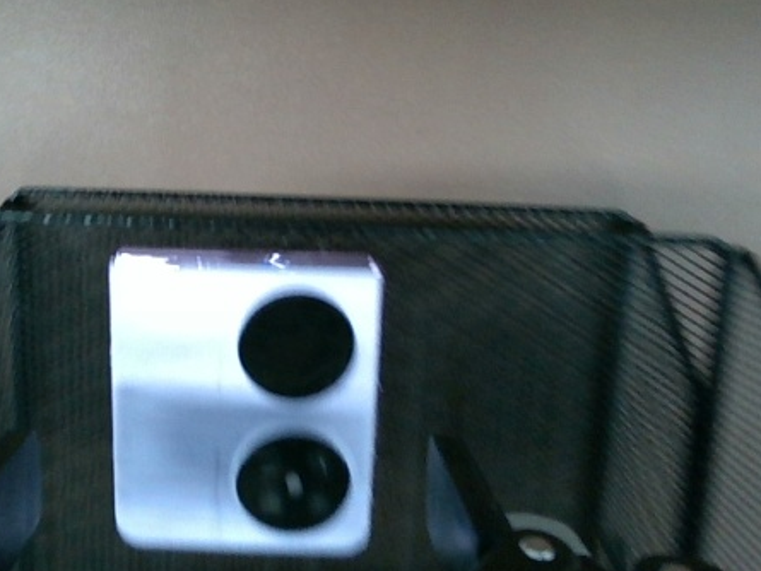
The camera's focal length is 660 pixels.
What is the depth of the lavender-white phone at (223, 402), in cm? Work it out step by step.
Real span: about 9.6 cm
Opposite edges: (112, 400), (377, 406)
Span in the image = sqrt((377 - 112)^2 + (406 - 400)^2) = 265 px
Distance = focal length * real span / span in the image = 660 * 9.6 / 265 = 23.9 cm
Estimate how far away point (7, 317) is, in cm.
26.1
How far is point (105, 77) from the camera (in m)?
0.26
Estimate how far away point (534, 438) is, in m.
0.27
